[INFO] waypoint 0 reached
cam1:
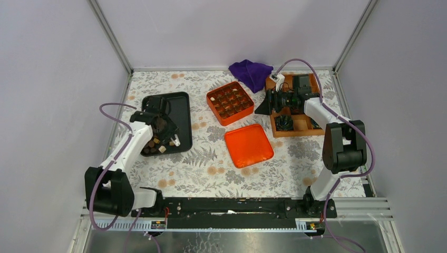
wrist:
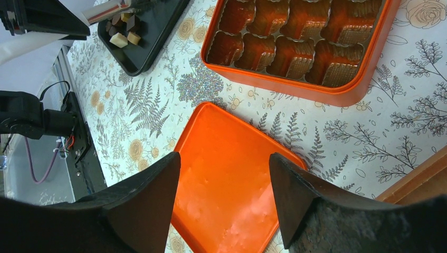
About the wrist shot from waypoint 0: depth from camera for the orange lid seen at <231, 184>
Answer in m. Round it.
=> 0.30 m
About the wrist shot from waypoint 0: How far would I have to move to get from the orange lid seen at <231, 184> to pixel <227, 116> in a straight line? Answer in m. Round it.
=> 0.09 m
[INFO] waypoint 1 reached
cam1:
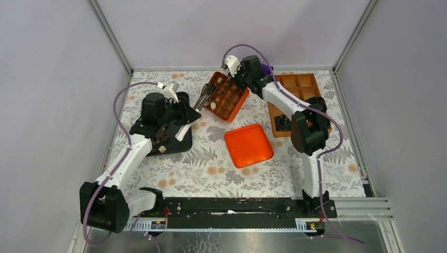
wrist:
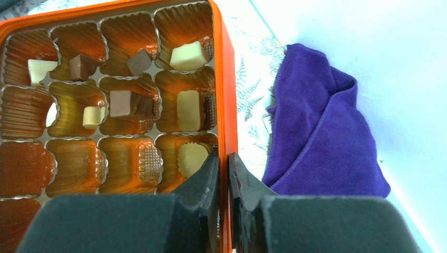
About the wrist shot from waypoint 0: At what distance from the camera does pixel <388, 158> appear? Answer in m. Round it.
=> 0.21 m
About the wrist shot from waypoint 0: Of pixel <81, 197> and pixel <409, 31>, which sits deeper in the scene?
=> pixel <81, 197>
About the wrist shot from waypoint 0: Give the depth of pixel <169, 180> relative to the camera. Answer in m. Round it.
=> 0.12 m
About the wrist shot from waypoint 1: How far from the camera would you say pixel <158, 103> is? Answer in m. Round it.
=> 0.19 m
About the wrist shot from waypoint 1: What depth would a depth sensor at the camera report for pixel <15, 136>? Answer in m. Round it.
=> 0.18 m
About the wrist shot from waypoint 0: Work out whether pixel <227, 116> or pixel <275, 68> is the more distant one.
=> pixel <227, 116>
